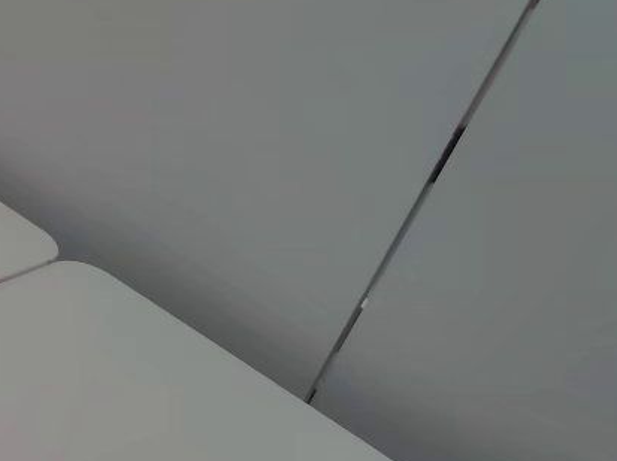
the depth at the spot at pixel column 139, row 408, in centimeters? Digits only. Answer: 52.7
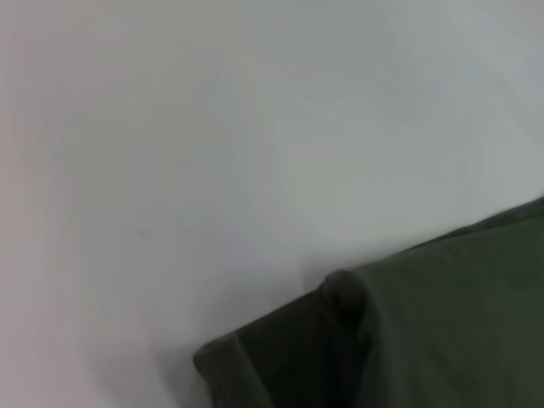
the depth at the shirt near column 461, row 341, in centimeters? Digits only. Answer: 25.6
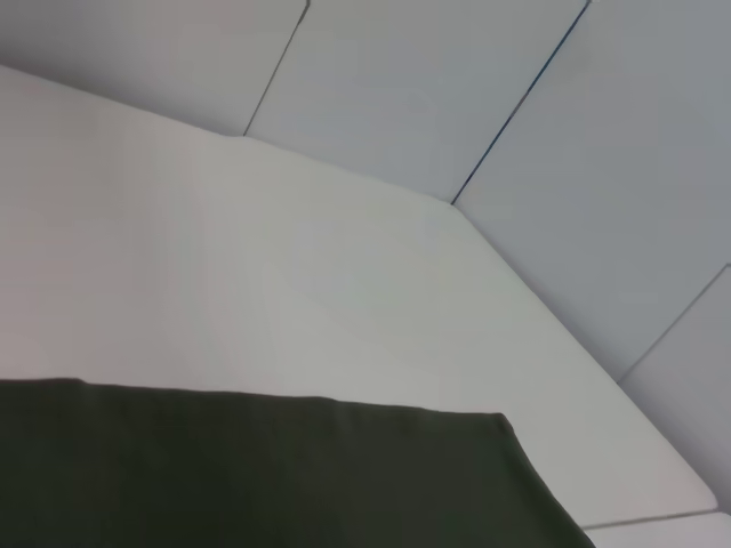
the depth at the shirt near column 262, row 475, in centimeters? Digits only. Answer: 43.9
